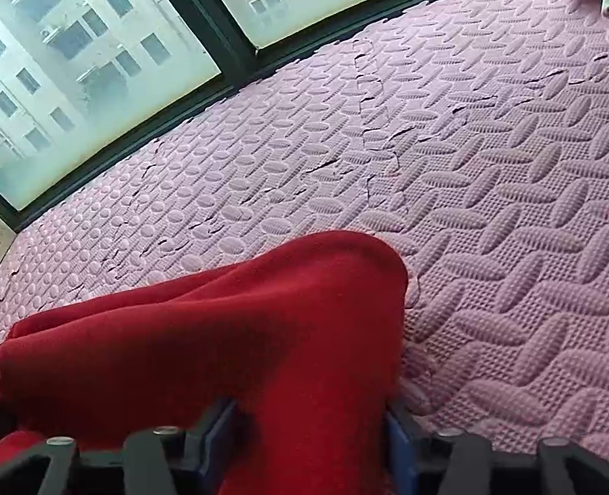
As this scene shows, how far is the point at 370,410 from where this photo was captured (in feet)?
0.402

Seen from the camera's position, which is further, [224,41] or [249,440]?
[224,41]

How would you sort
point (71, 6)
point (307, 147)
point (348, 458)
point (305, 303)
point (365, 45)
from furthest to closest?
1. point (71, 6)
2. point (365, 45)
3. point (307, 147)
4. point (305, 303)
5. point (348, 458)

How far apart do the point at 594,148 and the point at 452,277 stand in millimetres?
109

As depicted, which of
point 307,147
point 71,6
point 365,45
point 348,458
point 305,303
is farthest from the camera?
point 71,6

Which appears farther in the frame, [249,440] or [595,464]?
[249,440]

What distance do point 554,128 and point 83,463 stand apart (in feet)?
0.903

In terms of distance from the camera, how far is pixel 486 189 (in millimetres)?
246

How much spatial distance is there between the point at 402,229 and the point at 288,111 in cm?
24.7

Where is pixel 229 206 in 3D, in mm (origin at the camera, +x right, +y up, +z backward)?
(-60, 34, -390)

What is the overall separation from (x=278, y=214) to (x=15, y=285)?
482 millimetres

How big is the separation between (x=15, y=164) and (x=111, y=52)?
1.095 feet

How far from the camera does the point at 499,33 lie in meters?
0.369

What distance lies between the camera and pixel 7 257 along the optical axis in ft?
2.452

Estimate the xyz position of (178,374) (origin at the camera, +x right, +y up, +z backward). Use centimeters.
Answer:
(-4.0, -4.0, -14.9)

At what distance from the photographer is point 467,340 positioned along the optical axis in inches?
7.48

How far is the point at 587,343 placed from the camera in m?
0.158

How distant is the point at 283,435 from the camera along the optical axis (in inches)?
4.83

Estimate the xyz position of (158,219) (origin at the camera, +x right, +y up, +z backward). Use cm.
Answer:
(-13.9, 2.8, -45.1)

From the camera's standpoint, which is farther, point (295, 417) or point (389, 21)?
point (389, 21)

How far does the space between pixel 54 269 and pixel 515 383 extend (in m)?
0.535

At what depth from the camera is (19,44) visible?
0.635m

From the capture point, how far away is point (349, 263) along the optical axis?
0.160m
